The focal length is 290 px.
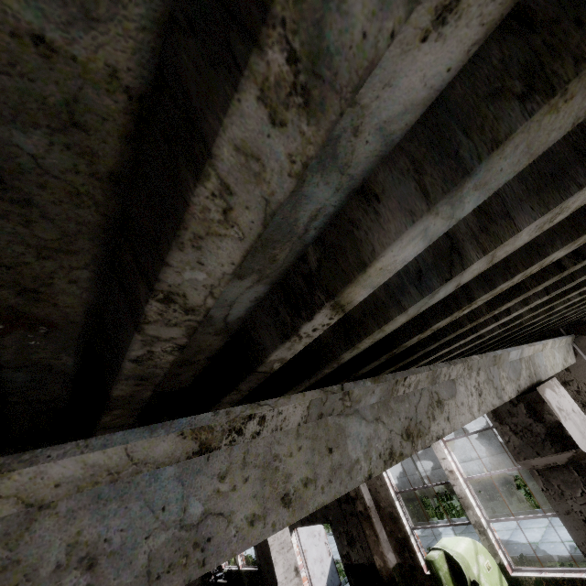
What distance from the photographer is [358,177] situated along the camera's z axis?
2.49ft

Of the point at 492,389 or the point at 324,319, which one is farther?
the point at 492,389

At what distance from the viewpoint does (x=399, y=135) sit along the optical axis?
0.69 m

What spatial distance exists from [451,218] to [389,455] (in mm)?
1218

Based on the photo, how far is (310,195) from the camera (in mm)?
757

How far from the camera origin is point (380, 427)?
1.46 metres

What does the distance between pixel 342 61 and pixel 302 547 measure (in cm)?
1375

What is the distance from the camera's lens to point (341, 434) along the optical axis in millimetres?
1288

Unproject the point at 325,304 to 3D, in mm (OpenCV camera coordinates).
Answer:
(105, 37, 948)

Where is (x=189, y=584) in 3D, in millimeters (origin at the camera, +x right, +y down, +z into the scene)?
(-3315, 9385, 9430)

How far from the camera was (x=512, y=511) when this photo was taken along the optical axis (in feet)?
36.2

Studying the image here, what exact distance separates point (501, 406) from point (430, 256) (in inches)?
106

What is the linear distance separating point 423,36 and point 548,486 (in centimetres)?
385

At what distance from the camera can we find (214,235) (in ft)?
1.75

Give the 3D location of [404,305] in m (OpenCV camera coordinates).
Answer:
(0.49, 0.05, 1.29)

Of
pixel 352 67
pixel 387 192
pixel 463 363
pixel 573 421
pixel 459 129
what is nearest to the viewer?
pixel 352 67

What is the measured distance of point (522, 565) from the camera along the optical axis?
23.8 feet

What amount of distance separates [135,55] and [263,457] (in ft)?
3.66

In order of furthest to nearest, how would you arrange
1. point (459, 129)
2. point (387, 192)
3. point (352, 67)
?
point (387, 192) → point (459, 129) → point (352, 67)

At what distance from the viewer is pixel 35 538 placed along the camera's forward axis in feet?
2.15

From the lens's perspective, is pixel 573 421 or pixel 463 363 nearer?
pixel 463 363

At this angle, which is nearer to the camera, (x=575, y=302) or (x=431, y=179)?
(x=431, y=179)

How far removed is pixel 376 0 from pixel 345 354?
1.44 m
